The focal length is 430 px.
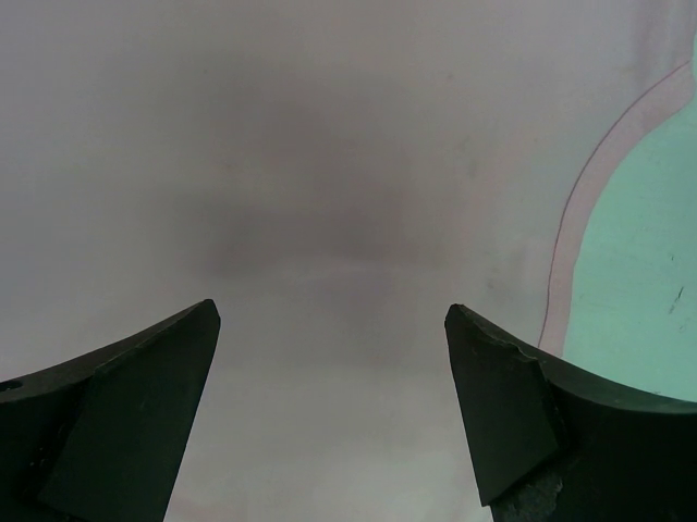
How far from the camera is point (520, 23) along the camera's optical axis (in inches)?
6.78

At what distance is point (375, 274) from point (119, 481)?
13.8 centimetres

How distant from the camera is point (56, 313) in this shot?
0.672 ft

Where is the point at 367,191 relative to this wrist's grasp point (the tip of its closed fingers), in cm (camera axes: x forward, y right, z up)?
(4.3, 1.5, 5.1)

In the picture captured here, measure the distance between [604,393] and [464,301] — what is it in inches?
5.32

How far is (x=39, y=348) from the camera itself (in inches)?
8.28

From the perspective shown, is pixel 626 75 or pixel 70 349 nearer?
pixel 626 75

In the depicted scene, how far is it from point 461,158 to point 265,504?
0.22m

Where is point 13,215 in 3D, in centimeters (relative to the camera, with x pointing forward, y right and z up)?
(18.9, -15.0, 2.3)

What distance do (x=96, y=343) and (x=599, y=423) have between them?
0.22 metres

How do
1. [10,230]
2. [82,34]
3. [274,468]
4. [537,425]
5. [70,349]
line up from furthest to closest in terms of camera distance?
[274,468] → [70,349] → [10,230] → [82,34] → [537,425]

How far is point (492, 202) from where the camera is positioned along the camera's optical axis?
0.20 metres

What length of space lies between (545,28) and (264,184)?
0.13m

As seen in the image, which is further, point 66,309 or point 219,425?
point 219,425

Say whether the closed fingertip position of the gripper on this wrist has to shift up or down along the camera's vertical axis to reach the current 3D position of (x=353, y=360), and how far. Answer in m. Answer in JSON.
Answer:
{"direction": "down", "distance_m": 0.031}

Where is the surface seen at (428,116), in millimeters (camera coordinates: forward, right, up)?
(183, 34, 65)

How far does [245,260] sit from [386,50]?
110mm

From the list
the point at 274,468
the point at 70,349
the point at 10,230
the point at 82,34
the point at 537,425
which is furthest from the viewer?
the point at 274,468

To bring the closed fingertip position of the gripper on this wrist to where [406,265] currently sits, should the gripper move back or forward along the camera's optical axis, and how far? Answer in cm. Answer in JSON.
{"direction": "forward", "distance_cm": 5.5}

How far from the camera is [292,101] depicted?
17.9cm

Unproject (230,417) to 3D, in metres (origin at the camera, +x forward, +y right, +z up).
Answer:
(0.228, -0.064, -0.080)

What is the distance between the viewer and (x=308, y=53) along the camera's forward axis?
17.3 centimetres

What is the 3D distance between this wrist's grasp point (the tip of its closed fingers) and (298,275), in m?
0.06

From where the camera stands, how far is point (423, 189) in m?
0.19

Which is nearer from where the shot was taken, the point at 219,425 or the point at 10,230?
the point at 10,230

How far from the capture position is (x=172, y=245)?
19.6 centimetres

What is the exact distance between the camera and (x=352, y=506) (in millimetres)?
252
